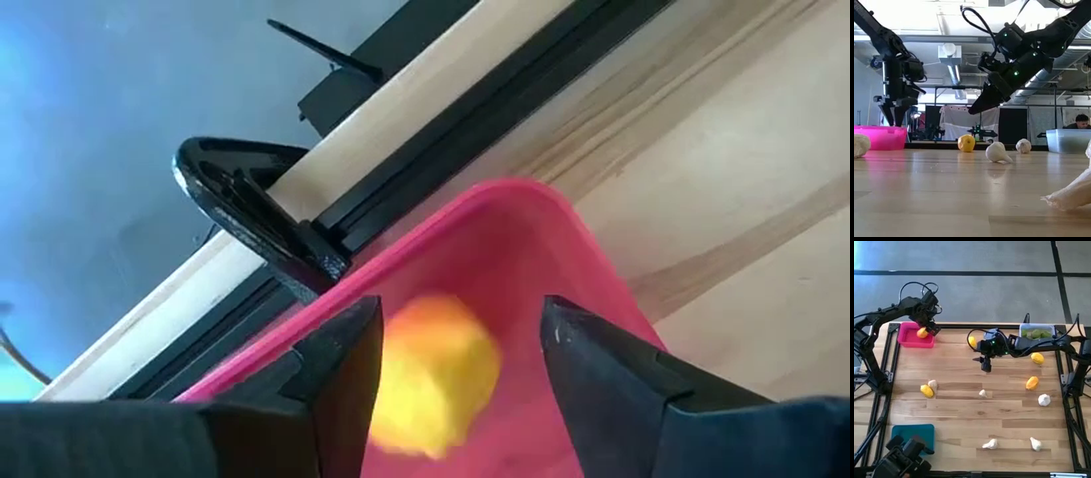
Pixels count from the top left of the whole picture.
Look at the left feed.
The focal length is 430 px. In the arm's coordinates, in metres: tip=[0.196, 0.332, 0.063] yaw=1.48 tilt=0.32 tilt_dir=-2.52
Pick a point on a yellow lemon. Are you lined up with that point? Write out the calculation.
Yellow lemon: pixel (428, 372)
Spot straight below the gripper: (487, 274)
Gap right in the image ≈ -0.016 m
Gap up in the image ≈ -0.026 m
Image right, in the arm's axes = (cos(yaw), sin(yaw)) = (cos(1.48), sin(1.48)) = (0.091, 0.996)
Image up, in the arm's axes = (-sin(yaw), cos(yaw)) = (-0.996, 0.091)
Move = gap right · image right + gap up · image up = -0.016 · (0.091, 0.996) + (-0.026) · (-0.996, 0.091) = (0.024, -0.018) m
New position = tip + move = (0.196, 0.332) + (0.024, -0.018) = (0.220, 0.314) m
Length of the move = √(0.024² + (-0.018)²) = 0.030 m
Lined up (within 0.02 m)? 0.030 ≥ 0.02, so no
